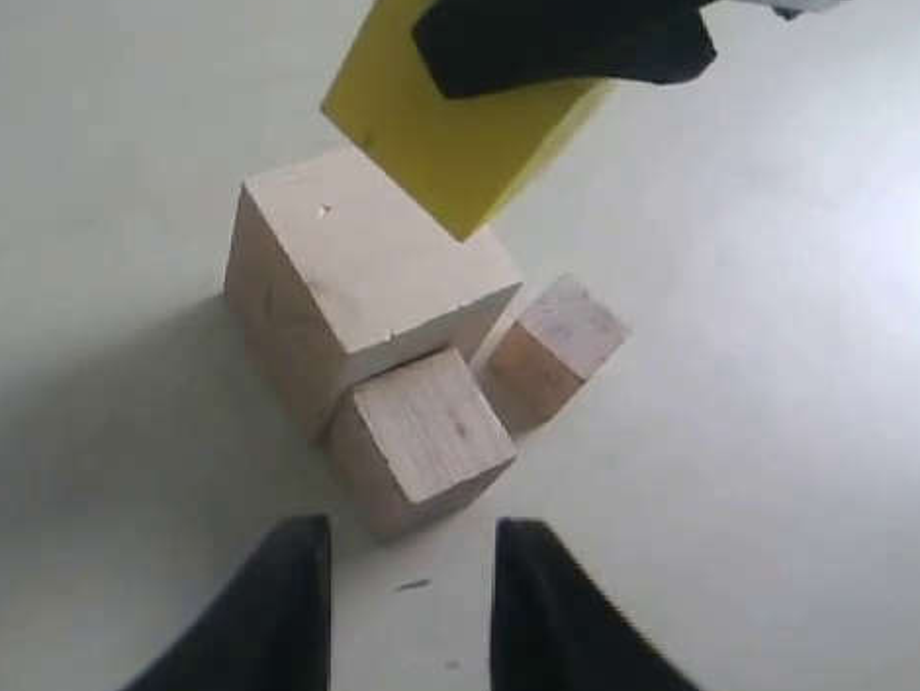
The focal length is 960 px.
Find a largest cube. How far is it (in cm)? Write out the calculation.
Pixel: (349, 286)
Edges: (306, 162), (411, 359)
Size in the image = sqrt((411 - 306)^2 + (359 - 162)^2) = 223 px
Actual size: about 8.5 cm
Distance = focal length * actual size / size in the image = 960 * 8.5 / 223 = 36.6 cm
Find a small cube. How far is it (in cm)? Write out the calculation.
Pixel: (419, 443)
Edges: (347, 479), (488, 406)
Size in the image = sqrt((488 - 347)^2 + (479 - 406)^2) = 159 px
Actual size: about 6.4 cm
Distance = focal length * actual size / size in the image = 960 * 6.4 / 159 = 38.6 cm
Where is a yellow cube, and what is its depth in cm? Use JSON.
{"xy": [462, 155], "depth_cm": 23.5}
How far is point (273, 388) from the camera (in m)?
0.407
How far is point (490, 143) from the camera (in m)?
0.230
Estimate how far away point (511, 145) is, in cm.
22.8
